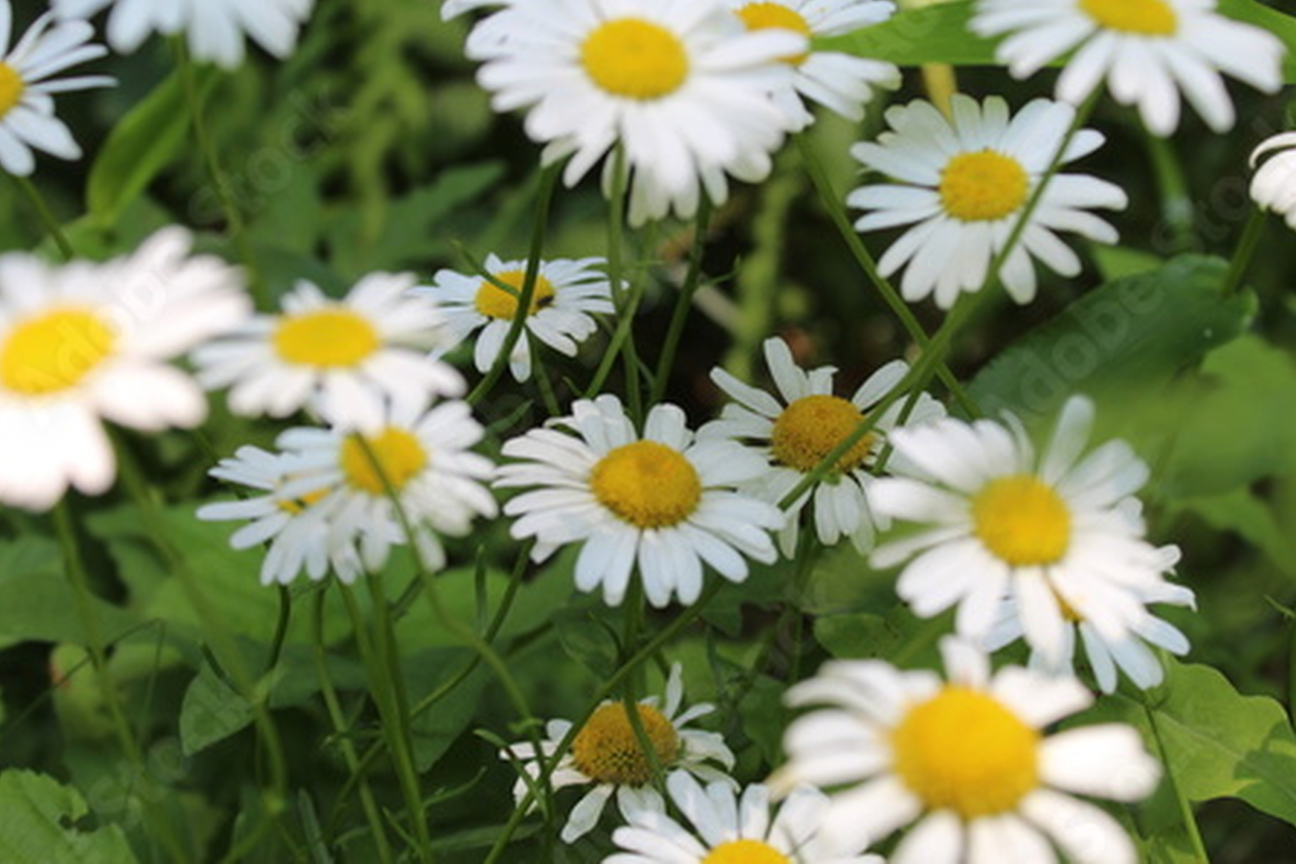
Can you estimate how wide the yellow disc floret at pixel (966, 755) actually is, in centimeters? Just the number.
1.6
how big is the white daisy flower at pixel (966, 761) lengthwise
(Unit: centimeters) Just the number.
4.0
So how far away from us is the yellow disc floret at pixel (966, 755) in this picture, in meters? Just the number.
0.286
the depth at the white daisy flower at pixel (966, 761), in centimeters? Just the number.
28.6
